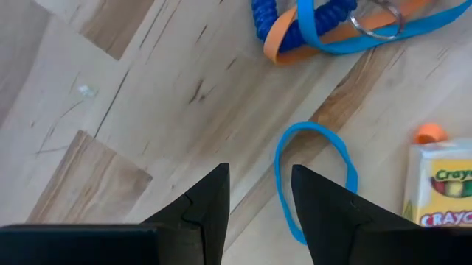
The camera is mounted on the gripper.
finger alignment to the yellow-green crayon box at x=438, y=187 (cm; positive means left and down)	[-7.9, 0.3]
